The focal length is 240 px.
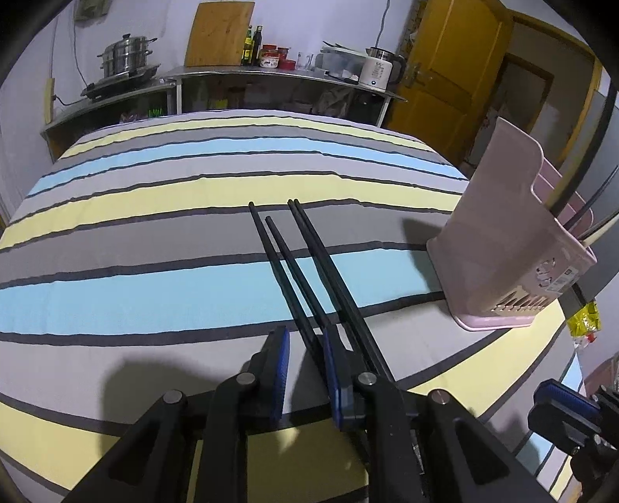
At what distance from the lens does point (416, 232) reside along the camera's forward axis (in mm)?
217

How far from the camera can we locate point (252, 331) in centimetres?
12.4

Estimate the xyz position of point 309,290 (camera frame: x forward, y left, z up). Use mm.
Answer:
(149, 0, -24)

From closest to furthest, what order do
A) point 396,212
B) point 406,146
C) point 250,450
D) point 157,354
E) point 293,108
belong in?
point 250,450
point 157,354
point 396,212
point 406,146
point 293,108

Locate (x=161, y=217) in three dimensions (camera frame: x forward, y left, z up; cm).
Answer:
(16.7, 11.9, 3.0)

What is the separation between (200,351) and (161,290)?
0.048 m

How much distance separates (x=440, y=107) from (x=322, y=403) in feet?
5.729

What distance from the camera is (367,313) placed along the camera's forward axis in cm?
14.6

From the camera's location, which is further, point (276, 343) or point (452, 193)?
point (452, 193)

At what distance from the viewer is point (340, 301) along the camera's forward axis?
14.7 cm

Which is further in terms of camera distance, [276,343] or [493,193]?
[493,193]

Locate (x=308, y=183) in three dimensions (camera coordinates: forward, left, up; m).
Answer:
(0.230, 0.001, 0.067)

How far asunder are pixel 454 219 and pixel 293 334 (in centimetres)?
15.9

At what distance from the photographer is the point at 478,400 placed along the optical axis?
0.112m

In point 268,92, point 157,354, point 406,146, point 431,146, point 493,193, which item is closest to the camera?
point 157,354

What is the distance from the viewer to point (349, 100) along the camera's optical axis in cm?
126.8

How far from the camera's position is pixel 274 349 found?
97mm

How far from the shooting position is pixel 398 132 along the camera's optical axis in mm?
1313

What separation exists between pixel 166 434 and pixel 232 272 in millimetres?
110

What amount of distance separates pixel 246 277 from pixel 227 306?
2.4 cm

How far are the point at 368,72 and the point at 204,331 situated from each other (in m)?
1.274

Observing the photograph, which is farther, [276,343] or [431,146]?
[431,146]

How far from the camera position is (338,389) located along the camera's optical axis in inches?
2.80
